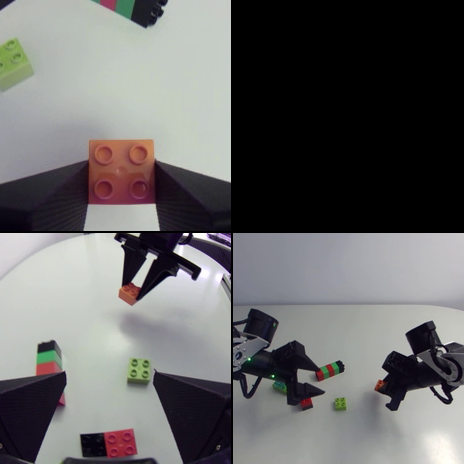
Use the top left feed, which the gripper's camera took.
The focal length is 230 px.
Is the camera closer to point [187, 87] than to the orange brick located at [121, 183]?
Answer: no
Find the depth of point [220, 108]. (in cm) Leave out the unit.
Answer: 19.1
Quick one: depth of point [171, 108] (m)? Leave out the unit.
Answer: 0.185
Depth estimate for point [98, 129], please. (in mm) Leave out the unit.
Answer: 172
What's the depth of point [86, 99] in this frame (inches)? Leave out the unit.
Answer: 7.1
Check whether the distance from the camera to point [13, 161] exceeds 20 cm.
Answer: no
